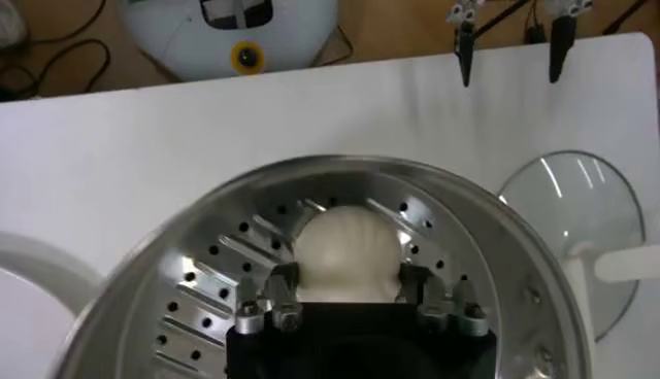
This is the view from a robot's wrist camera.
Input: Give me the range from the camera to the point at (576, 88). Measure in cm.
Output: 46.2
Input: Which is farther from the spot the photo was taken from, the point at (334, 34) or the point at (574, 101)?
Output: point at (334, 34)
Input: camera to the point at (509, 295) distance pls
Measure in cm.
Output: 23.1
Input: What's the distance from my viewpoint to the point at (513, 71)? Measure in cm.
Output: 43.9
